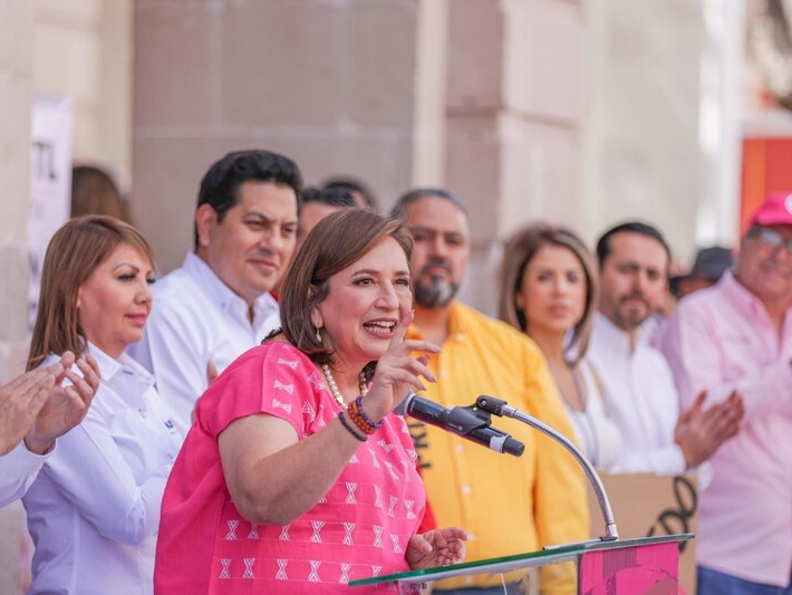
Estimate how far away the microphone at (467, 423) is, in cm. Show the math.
Edges: (402, 400), (525, 447)
Real size parallel to the image plane ≈ 27.0 cm
Size in pixels = √((525 − 402)² + (447 − 400)²) = 132 px
Focal length ≈ 3250 px
Depth = focal length × real size ÷ size in pixels = 3250 × 27.0 ÷ 132 = 664.8 cm
